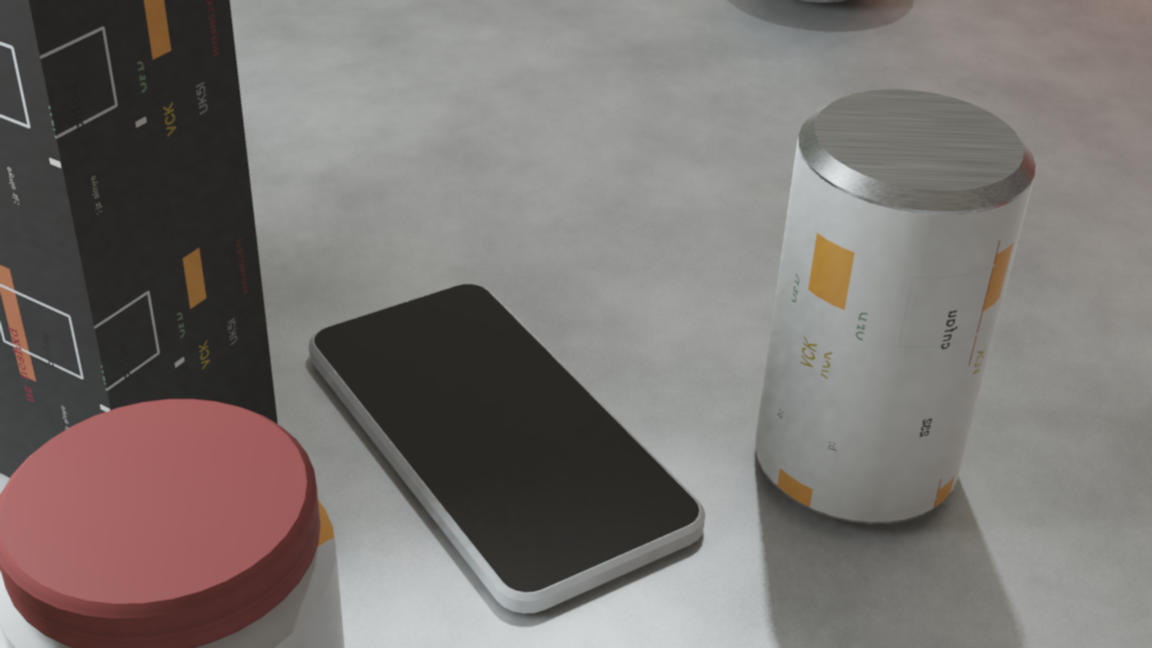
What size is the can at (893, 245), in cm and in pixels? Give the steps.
Physical size ≈ 13.2 cm
Edge pixels: (826, 516), (932, 93)
Size in pixels = √((932 − 826)² + (516 − 93)²) = 436 px
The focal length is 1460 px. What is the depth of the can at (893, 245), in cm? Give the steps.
Depth = focal length × physical size ÷ size in pixels = 1460 × 13.2 ÷ 436 = 44.2 cm
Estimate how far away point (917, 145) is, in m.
0.405
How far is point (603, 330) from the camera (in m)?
0.535
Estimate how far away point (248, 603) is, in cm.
29.2
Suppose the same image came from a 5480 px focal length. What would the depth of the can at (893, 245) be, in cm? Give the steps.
Depth = focal length × physical size ÷ size in pixels = 5480 × 13.2 ÷ 436 = 165.9 cm
